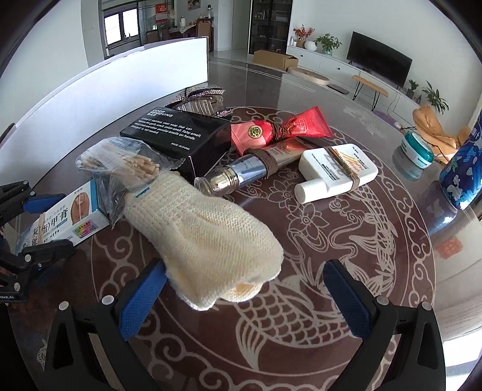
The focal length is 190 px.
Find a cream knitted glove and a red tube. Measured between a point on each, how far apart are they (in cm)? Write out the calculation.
Cream knitted glove: pixel (205, 232), depth ≈ 8.5 cm
Red tube: pixel (280, 129), depth ≈ 17.6 cm
Offset in the image plane ≈ 10.6 cm
Depth offset = 17.6 − 8.5 = 9.1 cm
Distance = √(offset in the image plane² + depth offset²) = √(10.6² + 9.1²) = 14.0 cm
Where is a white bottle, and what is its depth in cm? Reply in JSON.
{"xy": [337, 173], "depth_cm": 15.0}
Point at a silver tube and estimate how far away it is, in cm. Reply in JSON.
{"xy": [250, 171], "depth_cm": 13.5}
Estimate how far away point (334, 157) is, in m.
0.16
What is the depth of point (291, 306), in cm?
10.3
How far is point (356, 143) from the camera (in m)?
0.21
